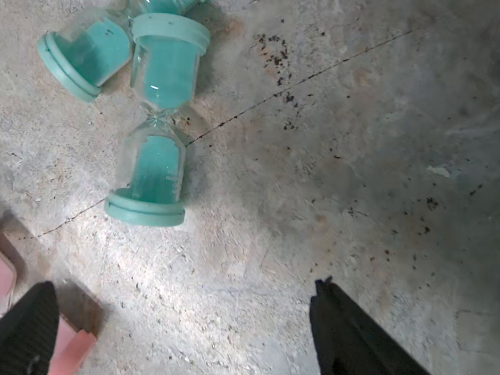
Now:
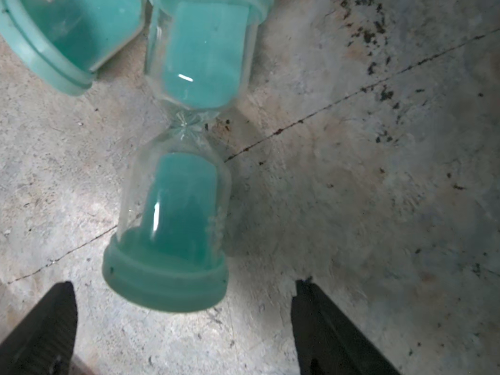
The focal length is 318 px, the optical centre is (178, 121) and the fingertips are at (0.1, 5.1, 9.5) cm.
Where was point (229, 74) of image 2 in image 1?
[184, 85]
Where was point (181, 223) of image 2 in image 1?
[154, 178]
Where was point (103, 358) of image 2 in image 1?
[104, 287]
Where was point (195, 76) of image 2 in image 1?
[162, 87]
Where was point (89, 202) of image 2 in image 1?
[95, 177]
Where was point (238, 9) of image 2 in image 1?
[187, 47]
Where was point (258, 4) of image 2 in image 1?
[198, 44]
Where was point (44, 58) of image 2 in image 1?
[70, 78]
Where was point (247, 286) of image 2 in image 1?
[202, 230]
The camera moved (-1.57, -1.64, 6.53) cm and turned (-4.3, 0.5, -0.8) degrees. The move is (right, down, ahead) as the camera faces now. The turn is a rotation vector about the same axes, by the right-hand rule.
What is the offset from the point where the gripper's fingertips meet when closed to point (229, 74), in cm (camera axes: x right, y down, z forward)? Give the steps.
Same point in image 1: (184, 85)
Lens distortion: small
With the camera's turn undone = (184, 85) rotated by (4.3, -0.5, 0.8) degrees = (182, 61)
Shift in x = 182 - 229 = -47 px
Pixels from centre = 182 - 178 = 4 px
Depth = (focal length * move right - pixels from centre * move ahead) / shift = (318 * (-1.57) - 4 * 6.53) / (-47) = (-499.26 - 26.12) / (-47) = -525.38 / (-47) = 11.2 cm
Right of the camera: about 1.8 cm
Down from the camera: about -1.5 cm
From the fingertips = (right, down, depth) - fingertips = (1.8, -1.5, 11.2) - (0.1, 5.1, 9.5) = (1.7, -6.6, 1.7) cm
Between the fingers? no
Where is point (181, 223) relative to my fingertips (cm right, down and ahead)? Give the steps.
Same point in image 1: (154, 178)
Lens distortion: small
With the camera's turn undone = (154, 178) rotated by (4.3, -0.5, 0.8) degrees = (151, 153)
Shift in y = 153 - 223 = -70 px
Pixels from centre = 153 - 121 = 32 px
Depth = (focal length * move down - pixels from centre * move ahead) / shift = (318 * (-1.64) - 32 * 6.53) / (-70) = (-521.52 - 208.96) / (-70) = -730.48 / (-70) = 10.4 cm
Right of the camera: about 0.1 cm
Down from the camera: about 3.1 cm
From the fingertips = (right, down, depth) - fingertips = (0.1, 3.1, 10.4) - (0.1, 5.1, 9.5) = (0.0, -2.0, 0.9) cm
Between the fingers? no
